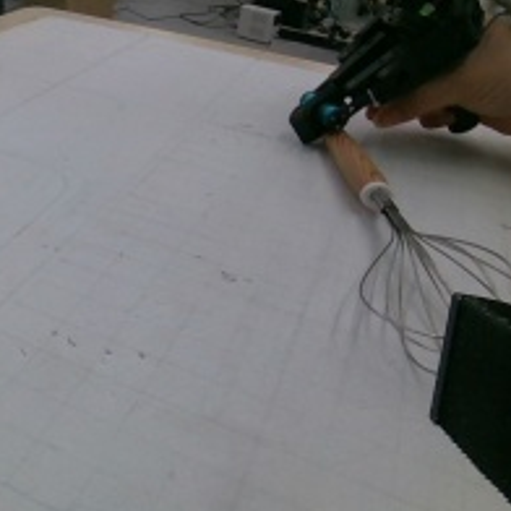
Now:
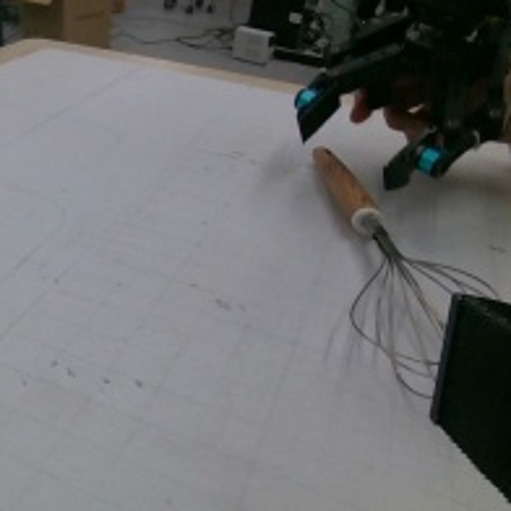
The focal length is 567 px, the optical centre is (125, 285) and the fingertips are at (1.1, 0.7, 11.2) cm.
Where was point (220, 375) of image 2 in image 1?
[225, 348]
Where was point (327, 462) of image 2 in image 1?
[334, 438]
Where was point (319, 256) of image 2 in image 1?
[326, 230]
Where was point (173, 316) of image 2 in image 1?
[177, 288]
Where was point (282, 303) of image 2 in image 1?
[289, 276]
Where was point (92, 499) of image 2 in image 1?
[92, 471]
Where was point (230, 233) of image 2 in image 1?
[236, 205]
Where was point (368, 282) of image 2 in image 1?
[378, 257]
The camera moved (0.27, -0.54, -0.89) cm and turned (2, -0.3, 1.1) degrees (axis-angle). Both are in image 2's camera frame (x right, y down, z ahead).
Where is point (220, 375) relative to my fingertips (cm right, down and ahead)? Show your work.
Same point in image 1: (225, 348)
Lens distortion: small
Without the rotation = (225, 348) rotated by (-2, 0.3, -1.1) degrees = (230, 366)
Shift in x = 230 - 220 = 10 px
Pixels from centre = 230 - 125 = 105 px
Depth = (focal length * move right - pixels from centre * move ahead) / shift = (567 * 0.27 - 105 * (-0.89)) / 10 = (153.09 - (-93.45)) / 10 = 246.54 / 10 = 24.7 cm
Right of the camera = (x - centre x) * depth / focal length = (220 - 125) * 24.7 / 567 = 4.1 cm
Down from the camera = (y - centre y) * depth / focal length = (375 - 285) * 24.7 / 567 = 3.9 cm
Offset = (right, down, depth) - fingertips = (4.1, 3.9, 24.7) - (1.1, 0.7, 11.2) = (3.0, 3.2, 13.5) cm
Between the fingers? no
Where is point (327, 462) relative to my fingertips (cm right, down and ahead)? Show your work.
Same point in image 1: (334, 438)
Lens distortion: small
Without the rotation = (334, 438) rotated by (-2, 0.3, -1.1) degrees = (343, 456)
Shift in x = 343 - 327 = 16 px
Pixels from centre = 343 - 125 = 218 px
Depth = (focal length * move right - pixels from centre * move ahead) / shift = (567 * 0.27 - 218 * (-0.89)) / 16 = (153.09 - (-194.02)) / 16 = 347.11 / 16 = 21.7 cm
Right of the camera = (x - centre x) * depth / focal length = (327 - 125) * 21.7 / 567 = 7.7 cm
Down from the camera = (y - centre y) * depth / focal length = (462 - 285) * 21.7 / 567 = 6.8 cm
Offset = (right, down, depth) - fingertips = (7.7, 6.8, 21.7) - (1.1, 0.7, 11.2) = (6.6, 6.1, 10.5) cm
Between the fingers? no
